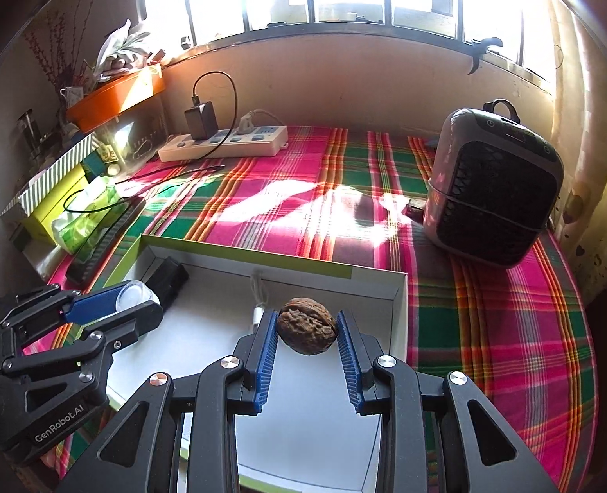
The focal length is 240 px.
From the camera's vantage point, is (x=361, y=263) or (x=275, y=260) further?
(x=361, y=263)

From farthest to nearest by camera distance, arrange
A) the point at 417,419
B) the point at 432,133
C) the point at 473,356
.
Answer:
the point at 432,133, the point at 473,356, the point at 417,419

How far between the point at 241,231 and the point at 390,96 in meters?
0.374

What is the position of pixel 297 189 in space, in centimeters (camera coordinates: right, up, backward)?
(-0.8, 6.8, -28.1)

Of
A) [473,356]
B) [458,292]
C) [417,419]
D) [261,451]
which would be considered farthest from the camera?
[458,292]

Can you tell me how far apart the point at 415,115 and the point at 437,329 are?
0.401 metres

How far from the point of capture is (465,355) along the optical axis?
13.6cm

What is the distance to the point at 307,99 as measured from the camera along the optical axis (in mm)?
418

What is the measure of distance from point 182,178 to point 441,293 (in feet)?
1.246

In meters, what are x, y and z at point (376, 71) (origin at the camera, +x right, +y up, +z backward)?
(0.131, 0.323, -0.342)

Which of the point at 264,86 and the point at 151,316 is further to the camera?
the point at 264,86

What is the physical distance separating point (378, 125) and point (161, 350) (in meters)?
0.488

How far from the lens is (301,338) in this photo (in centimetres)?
10.3

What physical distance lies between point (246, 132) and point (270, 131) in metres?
0.043

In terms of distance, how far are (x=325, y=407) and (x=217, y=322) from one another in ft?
0.334

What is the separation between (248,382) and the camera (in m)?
0.071

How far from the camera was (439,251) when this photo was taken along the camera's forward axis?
0.669 feet

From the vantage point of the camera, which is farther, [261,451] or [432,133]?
[432,133]

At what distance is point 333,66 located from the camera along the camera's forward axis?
0.357 meters

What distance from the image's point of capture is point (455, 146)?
138 mm

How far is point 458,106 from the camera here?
12.89 inches

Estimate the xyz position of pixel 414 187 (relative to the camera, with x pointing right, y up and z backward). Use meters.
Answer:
(0.142, 0.077, -0.278)

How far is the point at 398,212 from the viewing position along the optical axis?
0.243m
